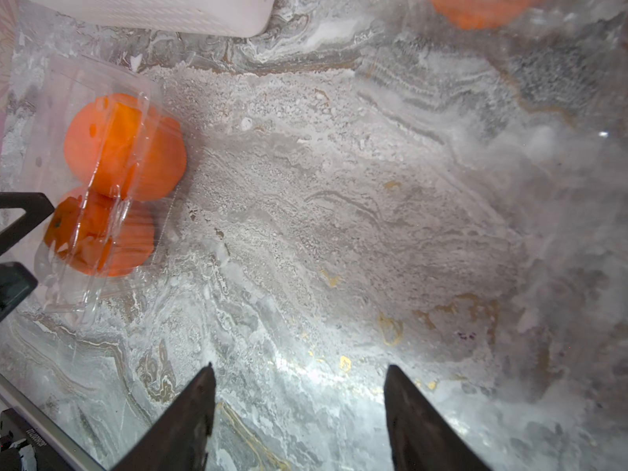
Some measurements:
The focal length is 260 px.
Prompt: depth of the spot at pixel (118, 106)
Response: It's roughly 16.2 centimetres from the lens.

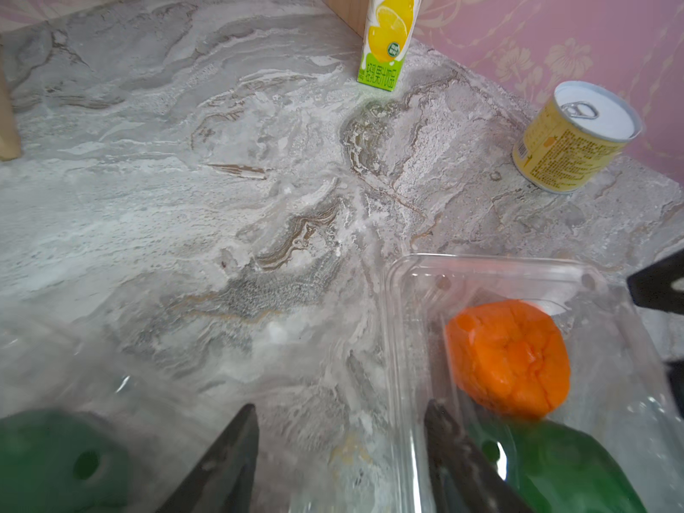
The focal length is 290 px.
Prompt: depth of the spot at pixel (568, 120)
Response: It's roughly 23.7 centimetres from the lens.

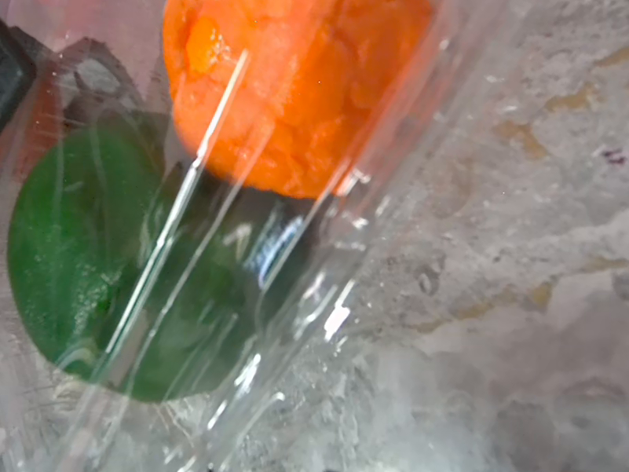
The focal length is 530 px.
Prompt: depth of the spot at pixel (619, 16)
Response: It's roughly 10.9 centimetres from the lens.

